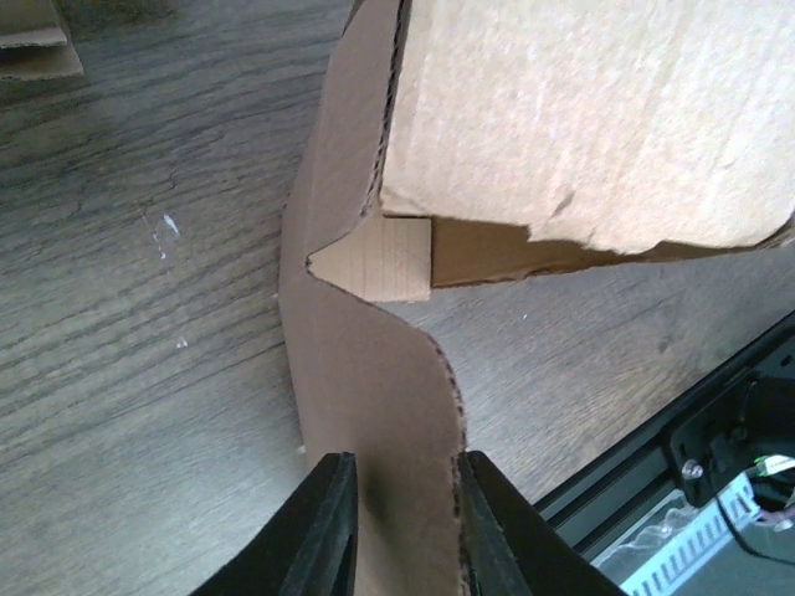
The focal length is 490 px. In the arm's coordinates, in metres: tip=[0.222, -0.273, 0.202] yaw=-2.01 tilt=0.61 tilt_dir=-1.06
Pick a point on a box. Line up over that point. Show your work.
Box: pixel (37, 50)
Going straight down, the gripper lands at: (405, 479)
Error right in the image ≈ -0.105 m
Error up in the image ≈ 0.148 m
Image right, in the arm's axes = (cos(yaw), sin(yaw)) = (cos(-2.01), sin(-2.01)) = (-0.425, -0.905)
Image up, in the arm's axes = (-sin(yaw), cos(yaw)) = (0.905, -0.425)
Move = error right · image right + error up · image up = -0.105 · (-0.425, -0.905) + 0.148 · (0.905, -0.425) = (0.179, 0.032) m
Target = tip + move = (0.222, -0.273) + (0.179, 0.032) = (0.401, -0.241) m
Length of the move = √(0.179² + 0.032²) = 0.182 m
Lined up before the move (within 0.02 m)? 0.182 ≥ 0.02, so no
